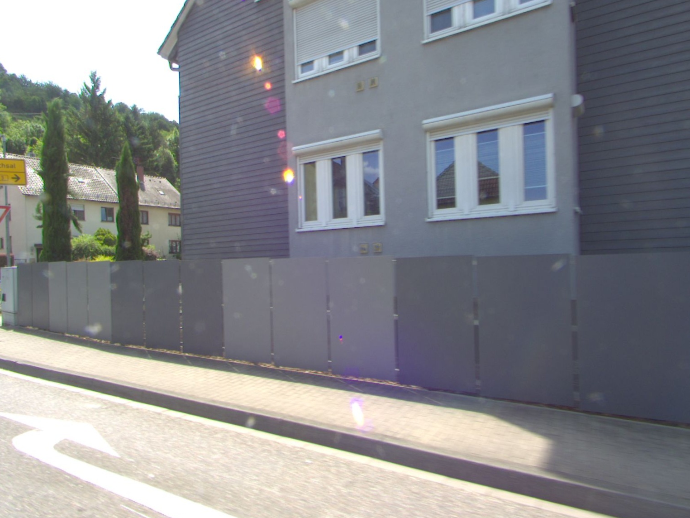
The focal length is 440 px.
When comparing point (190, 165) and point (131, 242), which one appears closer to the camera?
point (190, 165)

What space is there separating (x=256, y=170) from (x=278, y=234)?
1.57 meters

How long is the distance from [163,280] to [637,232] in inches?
284

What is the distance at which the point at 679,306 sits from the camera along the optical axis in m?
3.98

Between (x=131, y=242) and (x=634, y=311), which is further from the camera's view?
(x=131, y=242)

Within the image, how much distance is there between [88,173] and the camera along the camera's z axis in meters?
42.3

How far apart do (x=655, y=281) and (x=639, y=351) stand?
609 mm

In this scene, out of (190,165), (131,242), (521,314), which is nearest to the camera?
(521,314)

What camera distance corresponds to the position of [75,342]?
7776mm

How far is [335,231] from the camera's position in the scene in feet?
25.5

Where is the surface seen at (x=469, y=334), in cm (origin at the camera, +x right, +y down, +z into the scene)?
(130, 77, 478)

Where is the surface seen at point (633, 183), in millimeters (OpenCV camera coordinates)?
(4130, -1045, 6689)

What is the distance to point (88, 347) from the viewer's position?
7.34m

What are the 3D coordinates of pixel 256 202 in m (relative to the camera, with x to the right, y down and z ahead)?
(-2.07, -1.27, 10.24)

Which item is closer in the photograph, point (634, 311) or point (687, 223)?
point (634, 311)

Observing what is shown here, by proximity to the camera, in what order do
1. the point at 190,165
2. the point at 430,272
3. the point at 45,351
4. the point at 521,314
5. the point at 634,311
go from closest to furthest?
the point at 634,311
the point at 521,314
the point at 430,272
the point at 45,351
the point at 190,165

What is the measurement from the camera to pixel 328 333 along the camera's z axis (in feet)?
18.2

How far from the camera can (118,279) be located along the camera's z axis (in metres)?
7.60

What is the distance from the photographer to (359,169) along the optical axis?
24.8 feet

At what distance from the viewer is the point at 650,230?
6603mm

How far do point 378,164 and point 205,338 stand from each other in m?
4.01

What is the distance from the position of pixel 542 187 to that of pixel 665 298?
8.46 ft

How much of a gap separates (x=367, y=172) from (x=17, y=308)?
895 centimetres
